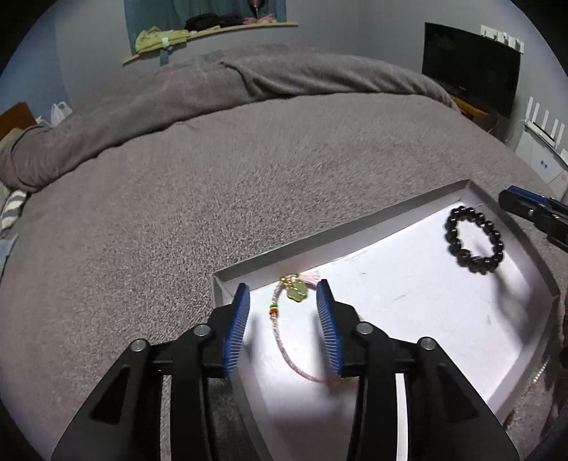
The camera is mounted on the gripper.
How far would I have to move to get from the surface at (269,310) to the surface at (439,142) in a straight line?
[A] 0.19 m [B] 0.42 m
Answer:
B
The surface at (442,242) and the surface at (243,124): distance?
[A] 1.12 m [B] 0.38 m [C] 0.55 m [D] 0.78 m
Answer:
B
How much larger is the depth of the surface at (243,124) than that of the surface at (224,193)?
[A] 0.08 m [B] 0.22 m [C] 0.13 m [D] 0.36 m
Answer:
C
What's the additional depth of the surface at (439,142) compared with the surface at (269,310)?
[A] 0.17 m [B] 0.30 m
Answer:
A
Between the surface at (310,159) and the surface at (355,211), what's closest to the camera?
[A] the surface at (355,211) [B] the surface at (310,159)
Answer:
A
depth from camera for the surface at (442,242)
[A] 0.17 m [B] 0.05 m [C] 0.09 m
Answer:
A
